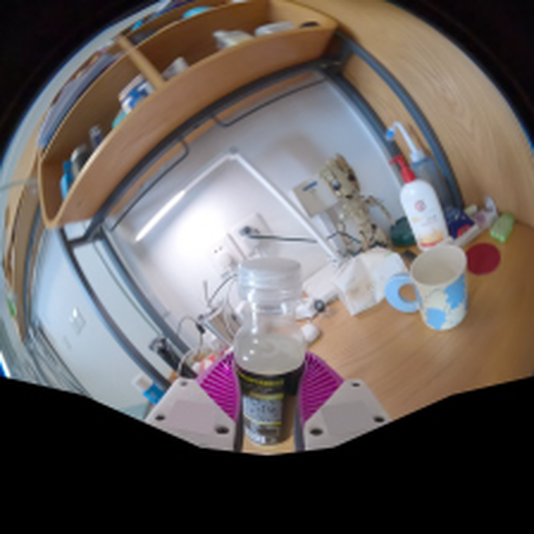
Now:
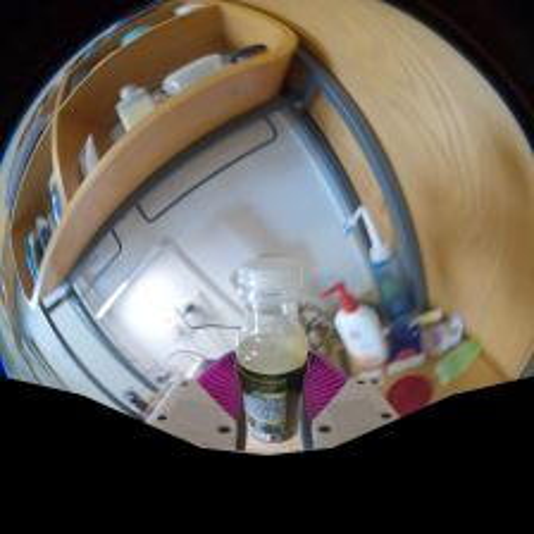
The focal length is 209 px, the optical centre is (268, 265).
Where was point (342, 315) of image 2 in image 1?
[405, 189]
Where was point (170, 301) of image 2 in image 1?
[223, 226]
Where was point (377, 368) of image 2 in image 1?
[445, 249]
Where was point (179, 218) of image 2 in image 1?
[239, 144]
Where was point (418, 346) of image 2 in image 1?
[471, 222]
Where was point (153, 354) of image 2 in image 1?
[192, 300]
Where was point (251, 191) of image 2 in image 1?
[304, 125]
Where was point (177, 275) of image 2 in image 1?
[234, 196]
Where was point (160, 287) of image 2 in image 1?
[213, 211]
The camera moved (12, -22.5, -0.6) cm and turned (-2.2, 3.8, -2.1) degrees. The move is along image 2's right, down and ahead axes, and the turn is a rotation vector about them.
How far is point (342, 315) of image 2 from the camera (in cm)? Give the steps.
Same point in image 1: (405, 189)
Lens distortion: too large to triangulate
Depth ≈ 31.2 cm
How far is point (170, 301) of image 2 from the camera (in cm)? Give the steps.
Same point in image 1: (223, 226)
Lens distortion: too large to triangulate
Depth ≈ 52.3 cm
